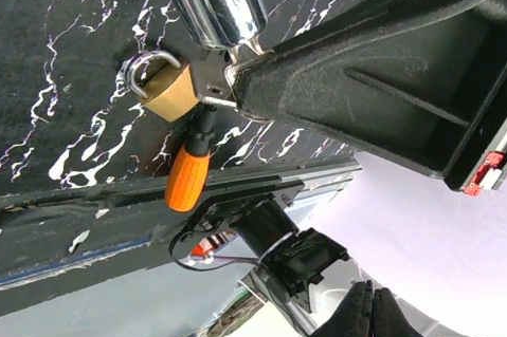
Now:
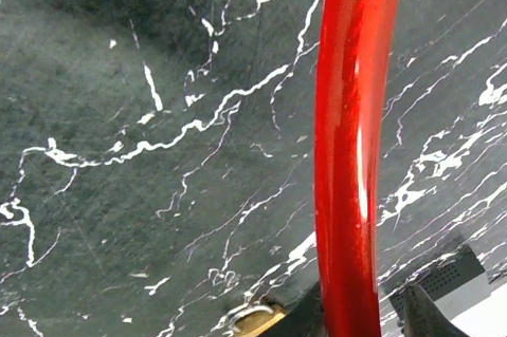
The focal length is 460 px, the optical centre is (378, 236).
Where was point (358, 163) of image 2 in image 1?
moved
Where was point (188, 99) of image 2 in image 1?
out of view
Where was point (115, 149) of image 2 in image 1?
out of view
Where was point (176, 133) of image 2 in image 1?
out of view
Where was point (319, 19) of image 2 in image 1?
out of view
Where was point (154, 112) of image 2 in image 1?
out of view
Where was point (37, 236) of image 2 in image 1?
out of view
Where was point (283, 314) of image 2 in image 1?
[193, 68]
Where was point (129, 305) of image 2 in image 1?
out of view
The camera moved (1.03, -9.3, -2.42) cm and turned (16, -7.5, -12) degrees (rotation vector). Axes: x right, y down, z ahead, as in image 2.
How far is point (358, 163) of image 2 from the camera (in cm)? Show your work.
Match in image 1: it moved, so can't triangulate
Estimated depth ≈ 8.5 cm
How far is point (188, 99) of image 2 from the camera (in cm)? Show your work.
Match in image 1: out of view, so can't triangulate
Estimated depth ≈ 14.5 cm
